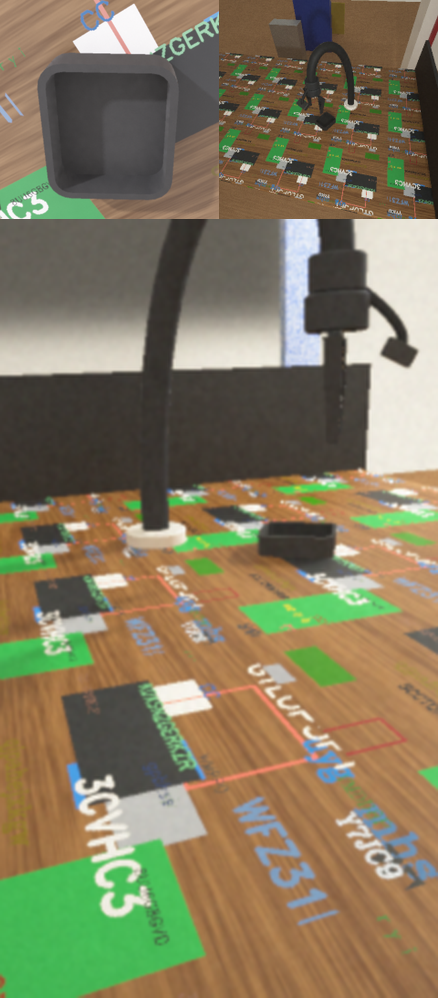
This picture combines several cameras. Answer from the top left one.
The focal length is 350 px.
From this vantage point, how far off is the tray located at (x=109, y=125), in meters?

0.266 m

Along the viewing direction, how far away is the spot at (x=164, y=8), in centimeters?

23.2 cm

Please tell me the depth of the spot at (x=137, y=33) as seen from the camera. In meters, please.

0.240 m

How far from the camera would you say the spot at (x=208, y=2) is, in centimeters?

22.8 cm

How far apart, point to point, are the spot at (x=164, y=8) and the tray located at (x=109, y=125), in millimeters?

94 mm

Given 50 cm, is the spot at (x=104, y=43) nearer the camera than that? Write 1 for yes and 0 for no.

1

